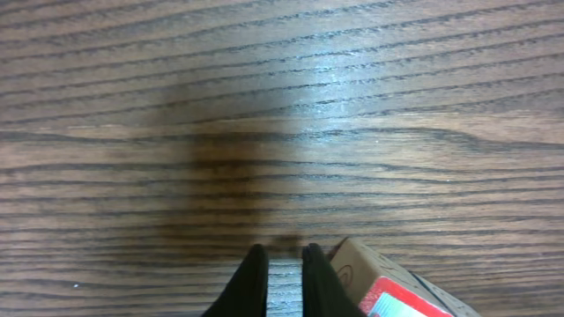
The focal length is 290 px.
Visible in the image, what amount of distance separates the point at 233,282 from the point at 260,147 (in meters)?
0.050

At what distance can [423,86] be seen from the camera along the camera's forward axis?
4.23 inches

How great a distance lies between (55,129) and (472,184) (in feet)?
0.516

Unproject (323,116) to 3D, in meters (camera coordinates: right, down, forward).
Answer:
(0.015, -0.016, 0.106)

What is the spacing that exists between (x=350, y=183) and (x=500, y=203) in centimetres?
6.3

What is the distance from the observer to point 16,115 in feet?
0.322

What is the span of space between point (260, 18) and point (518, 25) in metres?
0.098

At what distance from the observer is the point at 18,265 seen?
0.103m

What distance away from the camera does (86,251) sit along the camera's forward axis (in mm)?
104

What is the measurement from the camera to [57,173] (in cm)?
10.1

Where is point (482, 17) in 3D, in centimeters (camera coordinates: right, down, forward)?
(7.5, -5.3, 10.6)

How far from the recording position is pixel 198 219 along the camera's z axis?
4.18 inches

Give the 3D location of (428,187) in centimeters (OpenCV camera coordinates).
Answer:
(5.7, 1.1, 11.1)

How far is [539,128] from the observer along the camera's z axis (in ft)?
0.369

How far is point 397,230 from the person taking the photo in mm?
112

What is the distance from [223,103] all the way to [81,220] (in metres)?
0.067

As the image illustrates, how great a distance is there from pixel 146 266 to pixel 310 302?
0.069 metres

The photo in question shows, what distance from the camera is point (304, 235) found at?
110 mm
